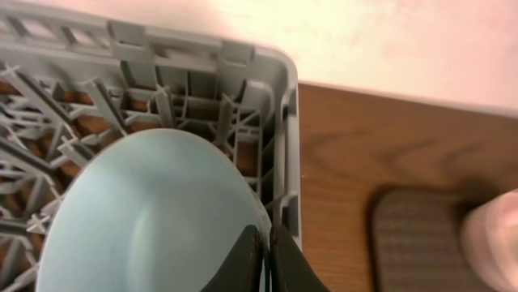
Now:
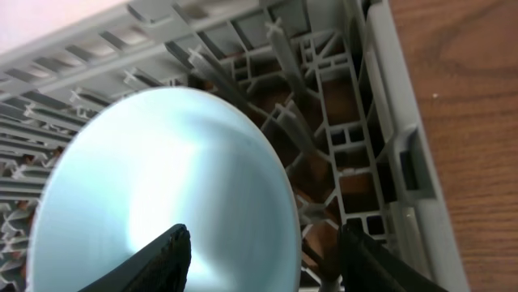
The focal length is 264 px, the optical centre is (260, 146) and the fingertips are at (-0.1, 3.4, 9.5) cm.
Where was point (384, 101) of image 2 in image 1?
[283, 173]
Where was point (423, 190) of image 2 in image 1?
[292, 232]
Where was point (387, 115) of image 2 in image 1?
[282, 182]
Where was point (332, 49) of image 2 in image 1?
[250, 120]
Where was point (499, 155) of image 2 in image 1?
[328, 223]
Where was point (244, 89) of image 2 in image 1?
[176, 125]
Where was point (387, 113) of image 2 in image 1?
[282, 181]
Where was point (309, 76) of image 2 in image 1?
[230, 134]
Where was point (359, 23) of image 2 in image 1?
[277, 116]
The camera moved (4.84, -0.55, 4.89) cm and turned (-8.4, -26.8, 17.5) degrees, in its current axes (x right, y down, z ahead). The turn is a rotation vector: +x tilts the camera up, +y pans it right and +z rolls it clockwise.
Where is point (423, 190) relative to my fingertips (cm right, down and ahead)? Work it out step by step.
Match in image 1: (292, 232)
Lens distortion: small
Corrected for the turn = (292, 232) rotated by (8.4, 26.8, -17.5) degrees = (455, 167)
Disparity in x = 455 - 423 = 32 px
Pixels from centre = 455 - 260 = 195 px
Depth = (focal length * move right - pixels from centre * move ahead) / disparity = (264 * 4.84 - 195 * 4.89) / 32 = (1277.76 - 953.55) / 32 = 324.21 / 32 = 10.1 cm
Right of the camera = (x - centre x) * depth / focal length = (423 - 260) * 10.1 / 264 = 6.2 cm
Down from the camera = (y - centre y) * depth / focal length = (190 - 146) * 10.1 / 264 = 1.7 cm
From the fingertips = (right, down, depth) - fingertips = (6.2, 1.7, 10.1) - (-0.1, 3.4, 9.5) = (6.3, -1.7, 0.6) cm
Between the fingers? no
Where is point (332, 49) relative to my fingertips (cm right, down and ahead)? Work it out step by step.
Match in image 1: (250, 120)
Lens distortion: small
Corrected for the turn = (250, 120) rotated by (8.4, 26.8, -17.5) degrees = (365, 60)
Disparity in x = 365 - 332 = 33 px
Pixels from centre = 365 - 260 = 105 px
Depth = (focal length * move right - pixels from centre * move ahead) / disparity = (264 * 4.84 - 105 * 4.89) / 33 = (1277.76 - 513.45) / 33 = 764.31 / 33 = 23.2 cm
Right of the camera = (x - centre x) * depth / focal length = (332 - 260) * 23.2 / 264 = 6.3 cm
Down from the camera = (y - centre y) * depth / focal length = (49 - 146) * 23.2 / 264 = -8.5 cm
From the fingertips = (right, down, depth) - fingertips = (6.3, -8.5, 23.2) - (-0.1, 3.4, 9.5) = (6.4, -11.9, 13.7) cm
Between the fingers? no
